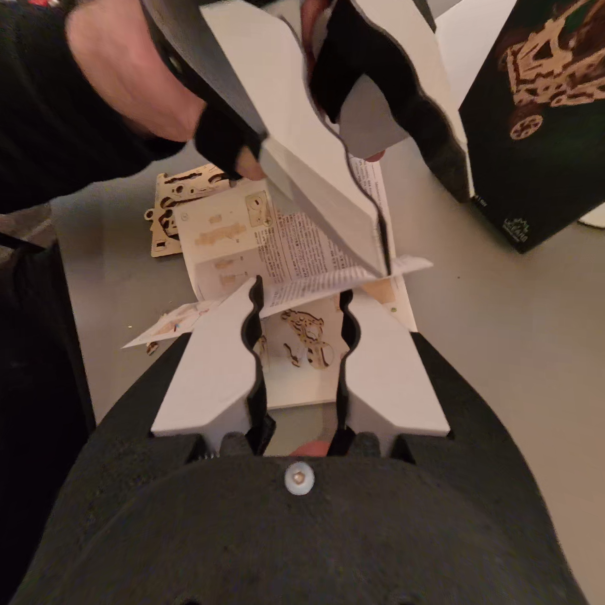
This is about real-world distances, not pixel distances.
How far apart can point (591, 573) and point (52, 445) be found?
375mm

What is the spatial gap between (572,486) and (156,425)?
20.9cm

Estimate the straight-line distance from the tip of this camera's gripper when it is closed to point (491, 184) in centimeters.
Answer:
13.0

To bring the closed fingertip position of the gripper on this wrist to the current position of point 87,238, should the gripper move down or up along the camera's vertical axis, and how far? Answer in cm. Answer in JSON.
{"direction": "up", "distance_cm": 5.5}

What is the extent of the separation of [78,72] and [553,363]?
311 millimetres

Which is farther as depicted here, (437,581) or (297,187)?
(297,187)

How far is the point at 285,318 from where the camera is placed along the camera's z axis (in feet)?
0.65

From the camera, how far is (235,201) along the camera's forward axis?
0.22 m

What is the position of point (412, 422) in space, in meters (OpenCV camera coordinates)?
(0.028, 0.030, 0.063)

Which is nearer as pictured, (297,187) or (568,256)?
(297,187)

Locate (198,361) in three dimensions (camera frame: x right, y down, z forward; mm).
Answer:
(-33, 19, 80)

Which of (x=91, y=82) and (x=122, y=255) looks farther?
(x=122, y=255)

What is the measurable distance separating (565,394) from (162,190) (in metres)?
0.36

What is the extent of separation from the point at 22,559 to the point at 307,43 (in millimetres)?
390

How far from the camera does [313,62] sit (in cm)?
12.2

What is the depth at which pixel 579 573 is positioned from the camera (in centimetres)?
13.0

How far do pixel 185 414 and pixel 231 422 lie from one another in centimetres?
1.2

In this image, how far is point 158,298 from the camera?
0.771 feet

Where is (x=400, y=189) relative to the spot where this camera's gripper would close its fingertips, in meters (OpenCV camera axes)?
(0.077, -0.074, 0.046)

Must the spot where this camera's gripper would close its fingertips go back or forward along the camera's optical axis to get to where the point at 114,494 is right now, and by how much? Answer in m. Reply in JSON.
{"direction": "back", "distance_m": 0.102}

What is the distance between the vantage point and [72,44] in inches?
5.01

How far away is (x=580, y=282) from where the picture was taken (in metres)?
0.16

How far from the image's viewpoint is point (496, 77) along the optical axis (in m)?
0.13

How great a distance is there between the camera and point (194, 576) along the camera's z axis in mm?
38

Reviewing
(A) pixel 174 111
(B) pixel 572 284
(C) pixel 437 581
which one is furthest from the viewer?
(B) pixel 572 284

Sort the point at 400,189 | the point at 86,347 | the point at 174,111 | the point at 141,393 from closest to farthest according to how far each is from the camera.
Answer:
the point at 141,393, the point at 174,111, the point at 400,189, the point at 86,347

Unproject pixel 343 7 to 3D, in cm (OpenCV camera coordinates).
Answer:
(1.5, -10.8, 9.3)
